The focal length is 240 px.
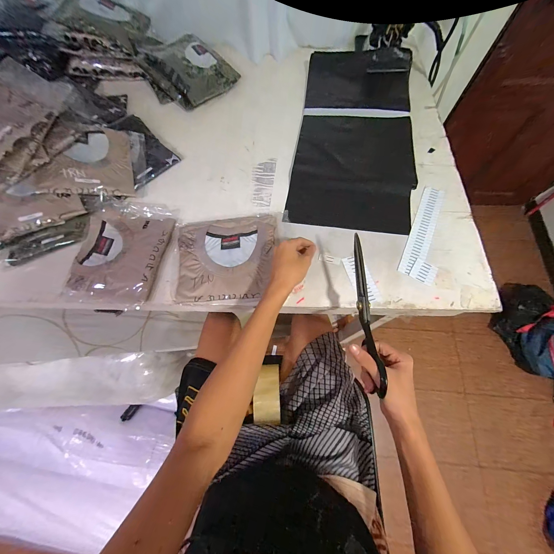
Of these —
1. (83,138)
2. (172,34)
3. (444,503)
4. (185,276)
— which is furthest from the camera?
(172,34)

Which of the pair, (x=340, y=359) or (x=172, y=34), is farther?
(x=172, y=34)

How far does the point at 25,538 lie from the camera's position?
1002mm

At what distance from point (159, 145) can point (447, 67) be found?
818 mm

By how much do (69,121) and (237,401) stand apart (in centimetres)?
65.5

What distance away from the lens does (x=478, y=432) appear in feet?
3.576

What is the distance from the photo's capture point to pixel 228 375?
33.2cm

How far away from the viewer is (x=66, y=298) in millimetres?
490

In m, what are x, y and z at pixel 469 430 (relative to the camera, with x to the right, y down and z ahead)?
(0.892, 0.711, 1.102)

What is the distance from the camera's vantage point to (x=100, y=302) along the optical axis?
0.479 meters

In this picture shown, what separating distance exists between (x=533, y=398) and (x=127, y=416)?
1867 millimetres

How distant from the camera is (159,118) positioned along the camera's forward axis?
0.660 m

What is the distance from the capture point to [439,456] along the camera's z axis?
111.7 centimetres

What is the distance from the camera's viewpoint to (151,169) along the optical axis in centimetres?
58.5

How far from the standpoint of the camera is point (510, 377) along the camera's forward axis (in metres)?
1.181

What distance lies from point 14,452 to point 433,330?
206.3 cm

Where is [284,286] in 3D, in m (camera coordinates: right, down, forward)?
(0.011, 0.016, 0.379)

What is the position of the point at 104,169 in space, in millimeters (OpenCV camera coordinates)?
(-397, -247, 547)

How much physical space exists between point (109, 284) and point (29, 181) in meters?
0.278

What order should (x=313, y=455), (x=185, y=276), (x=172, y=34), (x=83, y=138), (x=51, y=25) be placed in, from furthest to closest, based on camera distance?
(x=172, y=34) > (x=51, y=25) > (x=83, y=138) > (x=185, y=276) > (x=313, y=455)

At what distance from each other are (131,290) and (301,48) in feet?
2.849

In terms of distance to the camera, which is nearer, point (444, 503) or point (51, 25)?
point (444, 503)

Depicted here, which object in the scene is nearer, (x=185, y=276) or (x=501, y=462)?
(x=185, y=276)
